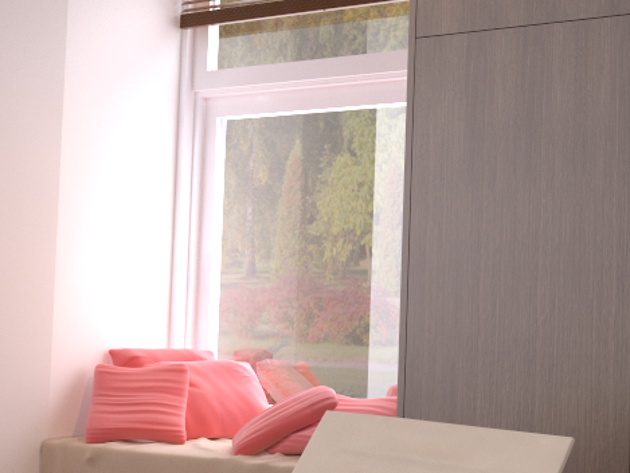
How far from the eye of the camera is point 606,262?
3.08 metres

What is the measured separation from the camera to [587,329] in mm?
3092

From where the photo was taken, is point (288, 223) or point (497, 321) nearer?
point (497, 321)

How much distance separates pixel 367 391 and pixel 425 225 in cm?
109

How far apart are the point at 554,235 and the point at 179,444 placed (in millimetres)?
1601

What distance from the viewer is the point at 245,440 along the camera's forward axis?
3.78 meters

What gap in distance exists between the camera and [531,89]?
324 centimetres

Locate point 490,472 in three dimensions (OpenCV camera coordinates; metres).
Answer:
(0.35, 0.46, 2.32)

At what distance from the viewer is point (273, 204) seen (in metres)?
4.62

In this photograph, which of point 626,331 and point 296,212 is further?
point 296,212

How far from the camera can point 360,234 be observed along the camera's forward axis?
4384 millimetres

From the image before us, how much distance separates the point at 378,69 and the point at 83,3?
108cm

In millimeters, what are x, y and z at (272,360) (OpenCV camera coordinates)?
(-162, 476, 4570)

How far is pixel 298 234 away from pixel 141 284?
2.06ft

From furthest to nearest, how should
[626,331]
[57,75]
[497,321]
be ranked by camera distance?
[57,75] → [497,321] → [626,331]

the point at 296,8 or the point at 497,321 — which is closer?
the point at 497,321

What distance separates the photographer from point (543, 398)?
3.15m

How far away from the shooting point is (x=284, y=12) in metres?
4.47

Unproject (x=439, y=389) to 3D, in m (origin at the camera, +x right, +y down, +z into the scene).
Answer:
(0.35, 0.43, 3.33)

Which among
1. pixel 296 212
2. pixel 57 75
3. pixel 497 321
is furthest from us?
pixel 296 212

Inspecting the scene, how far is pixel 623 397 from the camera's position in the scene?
9.91 feet

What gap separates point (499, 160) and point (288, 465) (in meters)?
1.12

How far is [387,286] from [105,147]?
116 centimetres
